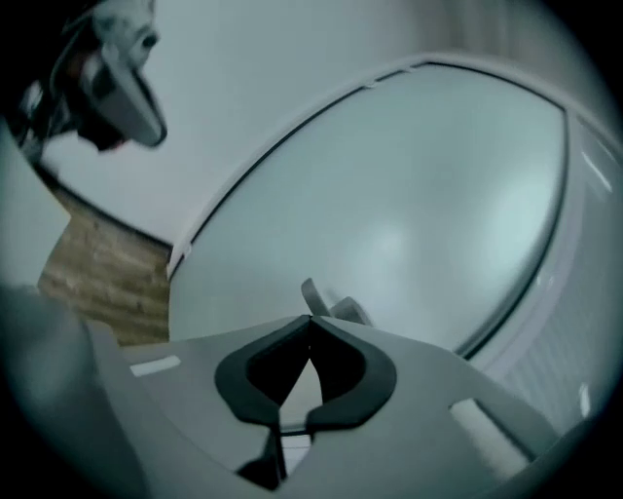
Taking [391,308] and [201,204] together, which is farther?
[201,204]

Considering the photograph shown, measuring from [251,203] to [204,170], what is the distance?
0.405 m

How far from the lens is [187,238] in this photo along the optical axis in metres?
0.687

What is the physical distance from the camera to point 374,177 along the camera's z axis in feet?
0.929

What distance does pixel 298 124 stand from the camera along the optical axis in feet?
1.747

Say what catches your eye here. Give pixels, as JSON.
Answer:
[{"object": "handle", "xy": [312, 295]}]

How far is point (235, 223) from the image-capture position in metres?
0.499

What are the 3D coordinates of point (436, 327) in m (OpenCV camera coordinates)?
(0.168, 0.107, 0.147)

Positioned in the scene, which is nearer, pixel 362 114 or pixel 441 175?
pixel 441 175

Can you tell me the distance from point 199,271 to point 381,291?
67.4 centimetres

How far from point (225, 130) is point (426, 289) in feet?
2.900

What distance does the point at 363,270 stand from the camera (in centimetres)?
23.0

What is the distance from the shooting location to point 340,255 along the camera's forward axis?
261 millimetres

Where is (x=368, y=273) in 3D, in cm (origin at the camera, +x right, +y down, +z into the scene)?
(9.1, 4.1, 22.4)

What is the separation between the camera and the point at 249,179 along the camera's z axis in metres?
0.569

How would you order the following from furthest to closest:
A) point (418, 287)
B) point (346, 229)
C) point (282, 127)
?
point (282, 127)
point (346, 229)
point (418, 287)

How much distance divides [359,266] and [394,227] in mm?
89

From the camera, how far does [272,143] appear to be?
0.560 m
